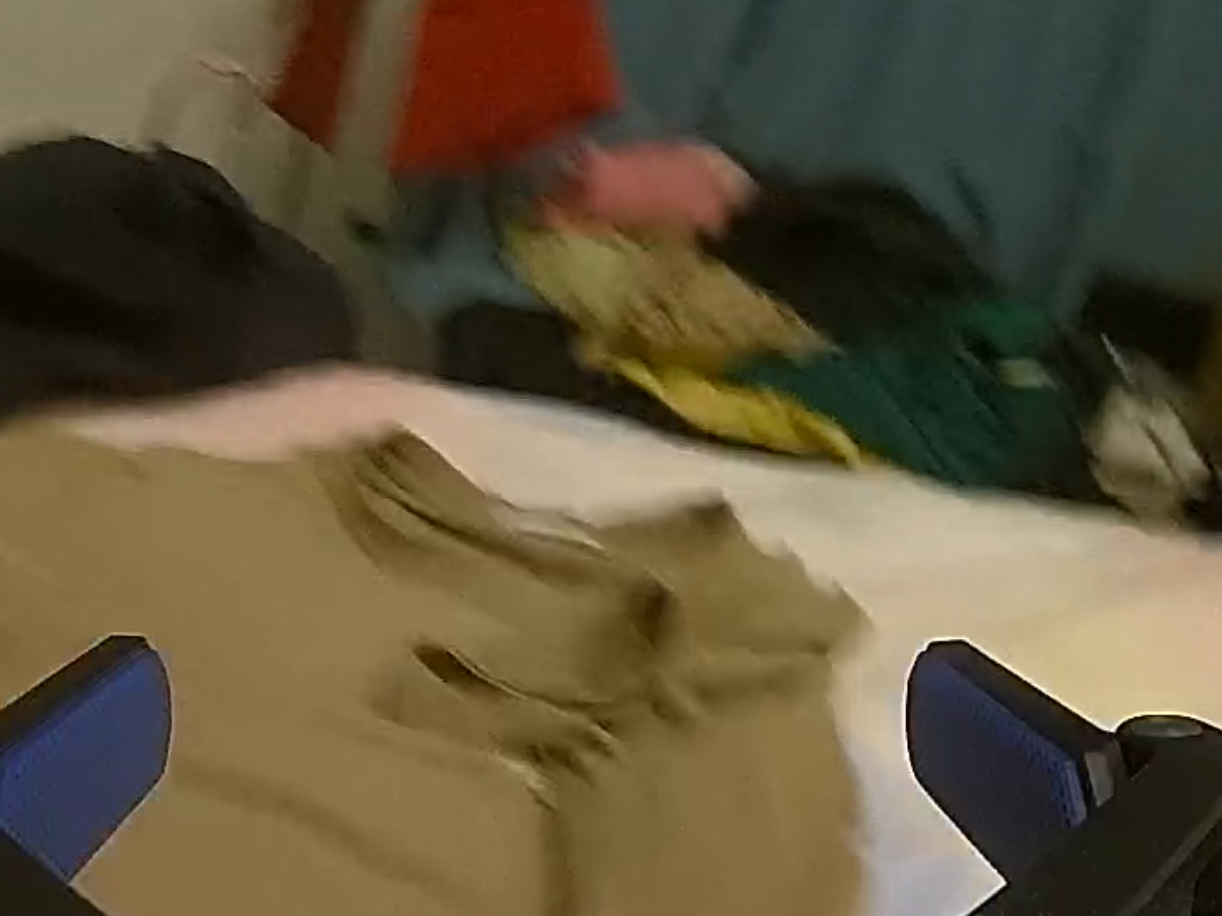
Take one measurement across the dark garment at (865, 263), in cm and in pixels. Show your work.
Physical size ≈ 25.9 cm
Opposite edges: (763, 189), (931, 312)
Size in the image = √((931 − 763)² + (312 − 189)²) = 208 px
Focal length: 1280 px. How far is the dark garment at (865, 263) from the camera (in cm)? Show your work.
Distance = focal length × physical size / size in the image = 1280 × 25.9 / 208 = 159.4 cm
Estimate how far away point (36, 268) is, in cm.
59.9
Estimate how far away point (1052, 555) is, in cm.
75.0
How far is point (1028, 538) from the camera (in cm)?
76.8
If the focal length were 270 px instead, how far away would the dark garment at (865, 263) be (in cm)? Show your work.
Distance = focal length × physical size / size in the image = 270 × 25.9 / 208 = 33.6 cm
